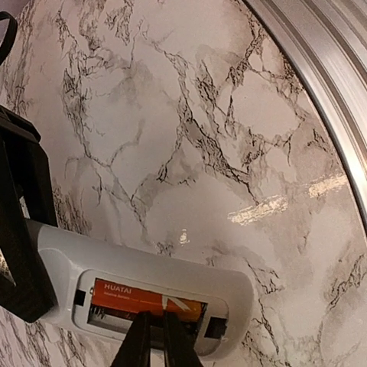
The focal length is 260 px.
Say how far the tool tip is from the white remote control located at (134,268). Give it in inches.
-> 1.0 inches.
